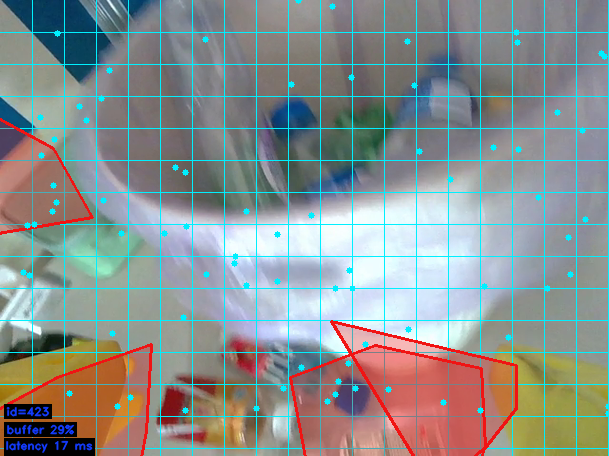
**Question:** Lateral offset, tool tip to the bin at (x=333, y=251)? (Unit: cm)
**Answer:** It comes to 0.8 centimeters to the right.

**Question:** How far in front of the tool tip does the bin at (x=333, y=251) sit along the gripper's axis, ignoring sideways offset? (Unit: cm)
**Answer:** Approx. 3.8 centimeters.

